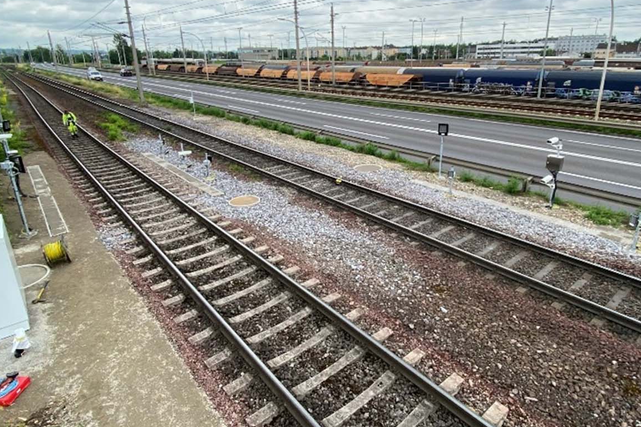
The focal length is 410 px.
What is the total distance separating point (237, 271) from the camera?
8104 mm

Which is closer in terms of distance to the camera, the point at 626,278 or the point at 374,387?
the point at 374,387

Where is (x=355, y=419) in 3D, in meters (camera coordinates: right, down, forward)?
(0.41, 2.37, 4.86)

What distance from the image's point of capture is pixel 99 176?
48.6 ft

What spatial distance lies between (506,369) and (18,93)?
60.2 m

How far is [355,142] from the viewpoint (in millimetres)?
20770

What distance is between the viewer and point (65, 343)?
6.35 meters

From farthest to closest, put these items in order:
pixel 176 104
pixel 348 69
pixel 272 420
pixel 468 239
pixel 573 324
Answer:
1. pixel 348 69
2. pixel 176 104
3. pixel 468 239
4. pixel 573 324
5. pixel 272 420

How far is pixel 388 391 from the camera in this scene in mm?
5205

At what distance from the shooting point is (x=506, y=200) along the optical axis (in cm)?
1195

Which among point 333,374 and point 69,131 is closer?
point 333,374

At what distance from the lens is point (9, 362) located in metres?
6.05

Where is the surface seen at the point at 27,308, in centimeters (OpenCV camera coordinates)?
(-487, 156, 727)

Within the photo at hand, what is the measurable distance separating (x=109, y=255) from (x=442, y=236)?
286 inches

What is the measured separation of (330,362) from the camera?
5.71 m

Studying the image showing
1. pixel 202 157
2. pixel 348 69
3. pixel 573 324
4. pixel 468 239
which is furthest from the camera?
pixel 348 69

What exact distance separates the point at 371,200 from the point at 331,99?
2959 cm

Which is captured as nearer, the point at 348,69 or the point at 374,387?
the point at 374,387

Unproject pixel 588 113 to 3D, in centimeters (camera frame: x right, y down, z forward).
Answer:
(1831, -679, 2639)

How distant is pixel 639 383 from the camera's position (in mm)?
5138

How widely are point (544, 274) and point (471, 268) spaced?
137cm

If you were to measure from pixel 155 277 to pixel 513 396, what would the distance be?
20.9ft

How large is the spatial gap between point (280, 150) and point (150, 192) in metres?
7.06
